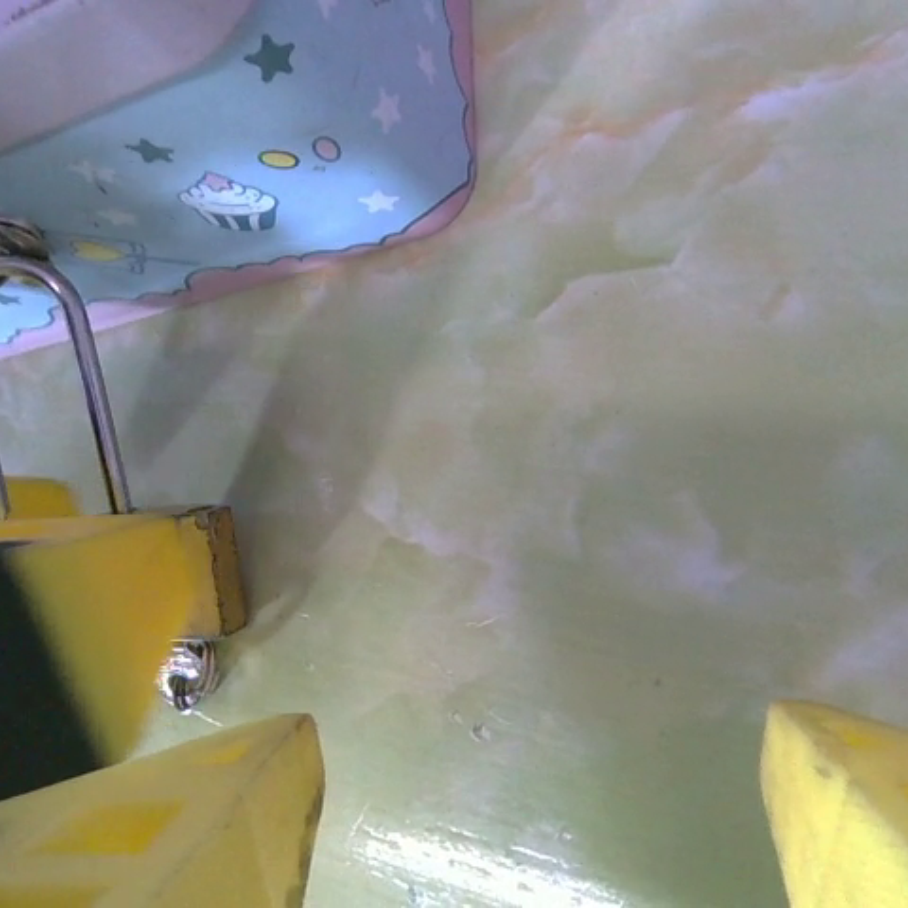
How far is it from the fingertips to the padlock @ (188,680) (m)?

0.097

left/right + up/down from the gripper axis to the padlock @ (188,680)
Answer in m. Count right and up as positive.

-0.074, -0.037

